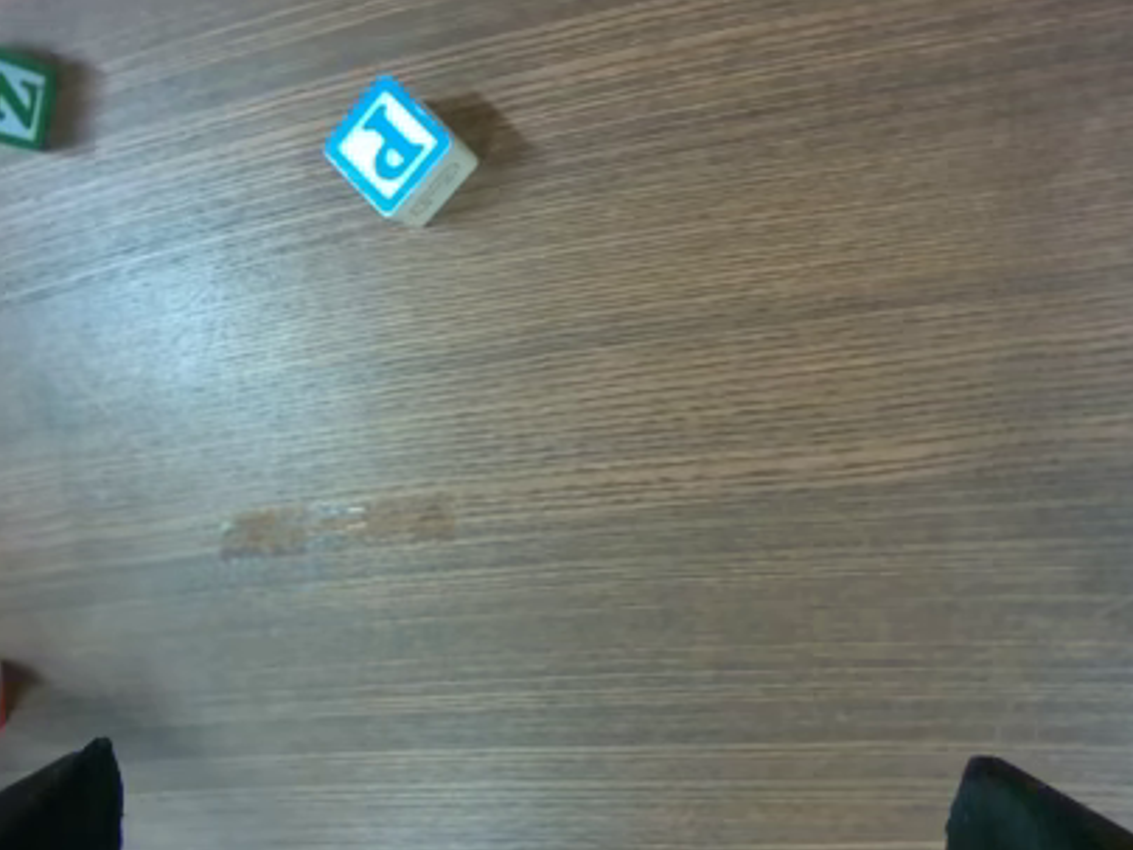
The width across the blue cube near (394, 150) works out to 3.8 cm.
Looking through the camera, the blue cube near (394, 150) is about 26.5 cm away.
